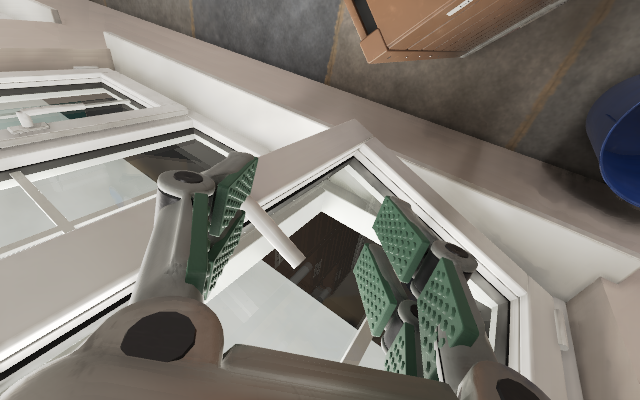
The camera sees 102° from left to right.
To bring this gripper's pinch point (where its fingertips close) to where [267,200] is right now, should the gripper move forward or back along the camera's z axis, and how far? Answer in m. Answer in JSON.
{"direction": "forward", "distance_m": 0.211}

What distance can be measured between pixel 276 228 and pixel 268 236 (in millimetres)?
10

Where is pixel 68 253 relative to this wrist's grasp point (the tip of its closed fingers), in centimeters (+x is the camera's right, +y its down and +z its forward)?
(-19.1, 2.6, 7.6)

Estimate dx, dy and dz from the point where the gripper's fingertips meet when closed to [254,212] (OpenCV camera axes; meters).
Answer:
(-0.057, -0.004, 0.118)

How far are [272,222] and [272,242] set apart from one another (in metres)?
0.02

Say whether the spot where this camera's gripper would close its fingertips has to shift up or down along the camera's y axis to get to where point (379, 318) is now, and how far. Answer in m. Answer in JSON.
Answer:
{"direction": "down", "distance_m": 0.034}

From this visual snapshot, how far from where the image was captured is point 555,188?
0.78m

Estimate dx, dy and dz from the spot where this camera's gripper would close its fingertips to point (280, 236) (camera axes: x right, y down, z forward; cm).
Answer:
(-3.2, 1.8, 11.6)

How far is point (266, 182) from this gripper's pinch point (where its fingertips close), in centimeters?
23.0

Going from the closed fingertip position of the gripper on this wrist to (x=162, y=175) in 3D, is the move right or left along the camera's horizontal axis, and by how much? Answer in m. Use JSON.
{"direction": "left", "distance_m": 0.041}

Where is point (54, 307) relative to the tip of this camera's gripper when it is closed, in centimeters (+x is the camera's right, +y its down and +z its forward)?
(-18.0, 5.9, 5.4)

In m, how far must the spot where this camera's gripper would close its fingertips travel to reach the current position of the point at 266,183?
0.23

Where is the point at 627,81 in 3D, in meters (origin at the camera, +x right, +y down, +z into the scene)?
(0.869, -0.335, 0.741)

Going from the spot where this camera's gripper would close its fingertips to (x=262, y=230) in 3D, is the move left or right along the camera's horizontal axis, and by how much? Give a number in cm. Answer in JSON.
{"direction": "left", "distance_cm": 4.9}

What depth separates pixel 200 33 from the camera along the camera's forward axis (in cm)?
165.1

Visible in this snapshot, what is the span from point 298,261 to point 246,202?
2.91 inches

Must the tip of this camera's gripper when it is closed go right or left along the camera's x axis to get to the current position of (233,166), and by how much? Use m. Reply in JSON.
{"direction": "left", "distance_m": 0.029}

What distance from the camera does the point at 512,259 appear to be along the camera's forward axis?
0.56 meters

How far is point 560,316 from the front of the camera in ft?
1.52

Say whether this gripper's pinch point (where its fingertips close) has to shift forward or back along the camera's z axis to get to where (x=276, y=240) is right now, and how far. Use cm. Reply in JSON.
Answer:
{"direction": "forward", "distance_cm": 11.5}
